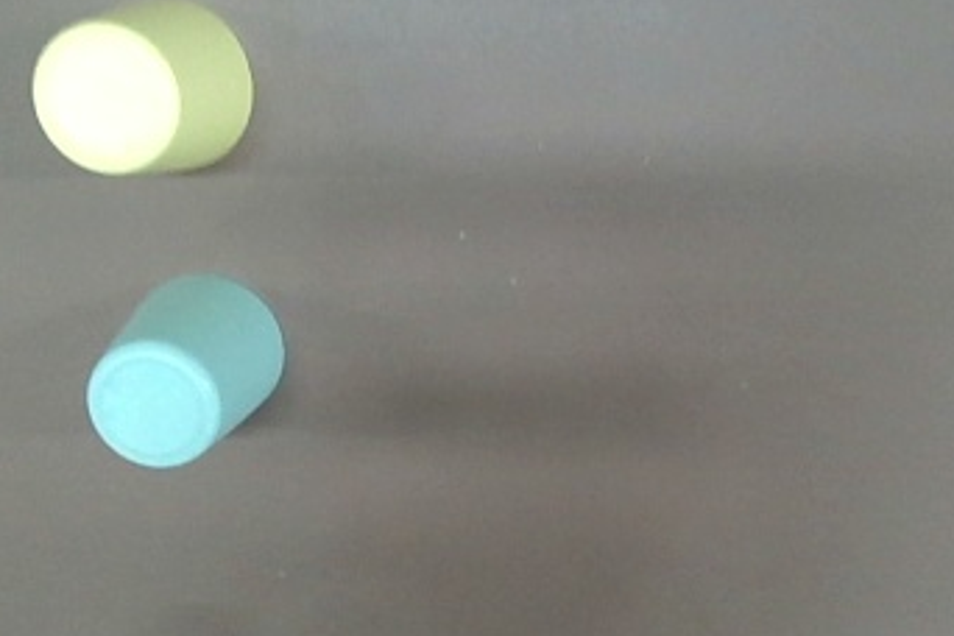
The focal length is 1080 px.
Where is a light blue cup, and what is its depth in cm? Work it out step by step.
Position in the image: (193, 358)
Edge pixels: (130, 319), (235, 423)
Apparent span = √((235 - 130)² + (423 - 319)²) = 148 px
Actual span ≈ 6.4 cm
Distance from the camera = focal length × actual span / apparent span = 1080 × 6.4 / 148 = 46.7 cm
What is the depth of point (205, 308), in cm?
48.5
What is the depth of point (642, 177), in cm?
49.5
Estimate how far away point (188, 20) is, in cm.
45.0
